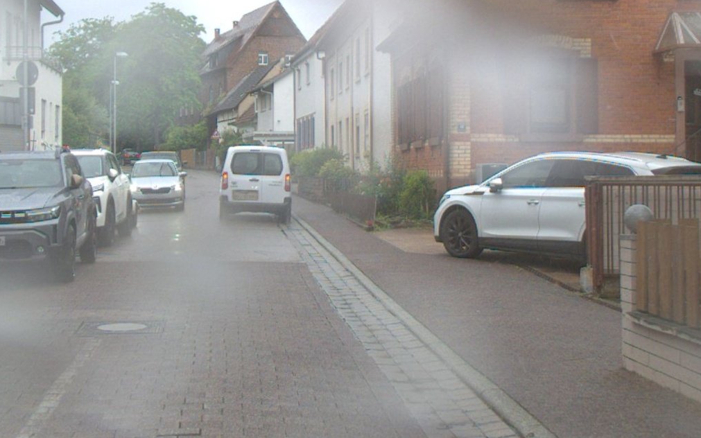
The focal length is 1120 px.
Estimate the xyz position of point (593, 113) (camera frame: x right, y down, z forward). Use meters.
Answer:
(5.17, -2.17, 24.38)

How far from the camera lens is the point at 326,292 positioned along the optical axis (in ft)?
44.0

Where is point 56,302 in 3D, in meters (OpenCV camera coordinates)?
(-3.35, 0.91, 12.60)

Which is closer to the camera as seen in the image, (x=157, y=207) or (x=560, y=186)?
(x=560, y=186)

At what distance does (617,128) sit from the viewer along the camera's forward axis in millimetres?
24483

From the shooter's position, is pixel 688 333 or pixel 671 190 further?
pixel 671 190

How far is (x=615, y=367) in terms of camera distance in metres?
8.29

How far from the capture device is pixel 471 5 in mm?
23979

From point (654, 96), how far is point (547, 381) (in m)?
17.9

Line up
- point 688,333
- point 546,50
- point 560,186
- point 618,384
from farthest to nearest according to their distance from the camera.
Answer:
point 546,50 → point 560,186 → point 618,384 → point 688,333

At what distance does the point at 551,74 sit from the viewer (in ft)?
81.0

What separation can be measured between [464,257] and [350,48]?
92.3 ft

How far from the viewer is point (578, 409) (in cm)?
691

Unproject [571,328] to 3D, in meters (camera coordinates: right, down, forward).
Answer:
(2.00, 0.94, 10.48)

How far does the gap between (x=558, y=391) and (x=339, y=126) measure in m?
41.2

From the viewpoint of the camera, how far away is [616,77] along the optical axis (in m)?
24.5

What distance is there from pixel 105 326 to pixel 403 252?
27.4 feet

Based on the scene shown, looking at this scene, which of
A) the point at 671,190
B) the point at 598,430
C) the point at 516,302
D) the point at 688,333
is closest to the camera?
the point at 598,430

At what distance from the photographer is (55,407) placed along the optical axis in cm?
713

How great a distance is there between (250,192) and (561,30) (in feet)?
26.3

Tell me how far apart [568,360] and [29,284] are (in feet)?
25.9

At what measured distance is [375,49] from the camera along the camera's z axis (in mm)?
36589

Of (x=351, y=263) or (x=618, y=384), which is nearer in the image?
(x=618, y=384)
